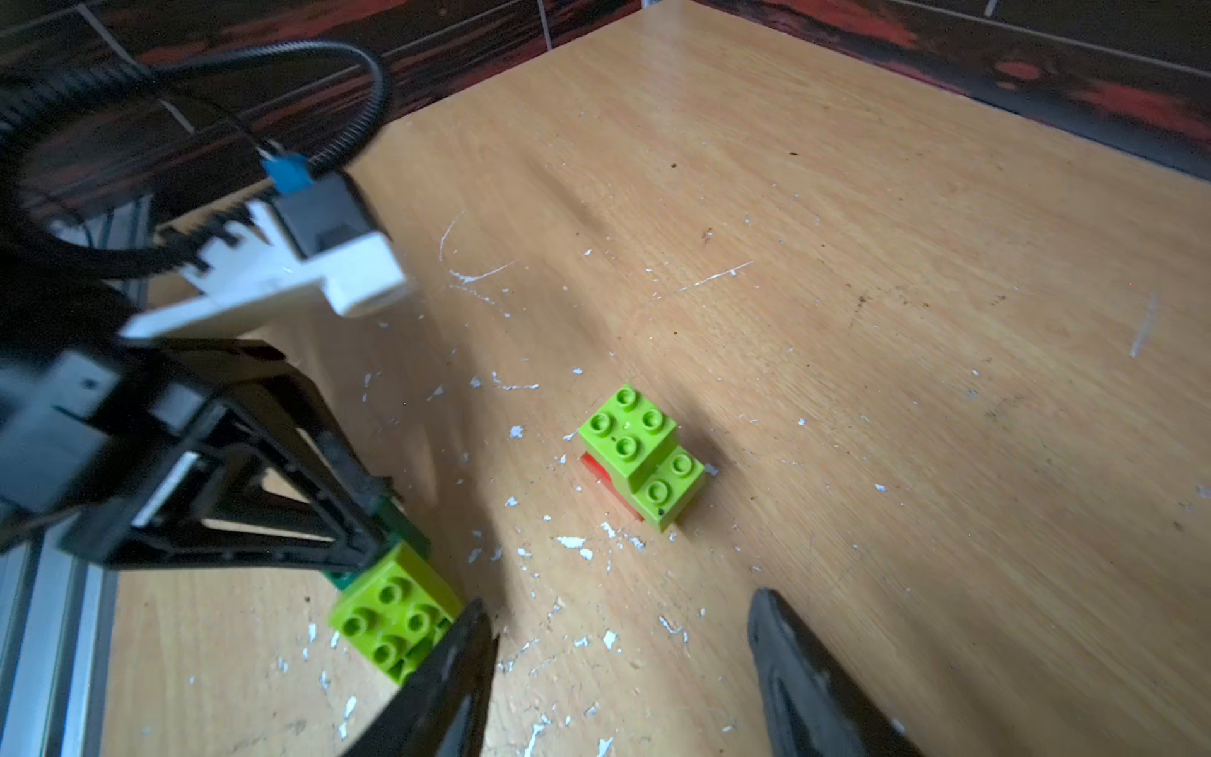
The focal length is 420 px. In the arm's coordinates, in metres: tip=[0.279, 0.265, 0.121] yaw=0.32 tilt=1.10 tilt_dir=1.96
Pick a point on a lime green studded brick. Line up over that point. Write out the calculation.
Lime green studded brick: at (628, 434)
Going straight down, the gripper lands at: (648, 660)
Error right in the image ~ -0.002 m
Error up in the image ~ 0.072 m
Image right, in the arm's axes = (cos(yaw), sin(yaw)) = (cos(0.32), sin(0.32)) = (0.949, 0.315)
Image up, in the arm's axes = (-sin(yaw), cos(yaw)) = (-0.315, 0.949)
Move = error right * image right + error up * image up = -0.002 * (0.949, 0.315) + 0.072 * (-0.315, 0.949) = (-0.025, 0.068) m
Goal = tip + move = (0.279, 0.265) + (-0.025, 0.068) = (0.254, 0.333) m
Distance to move = sqrt((-0.025)**2 + 0.068**2) = 0.072 m
Lined up to begin with (within 0.02 m)? 0.072 >= 0.02, so no
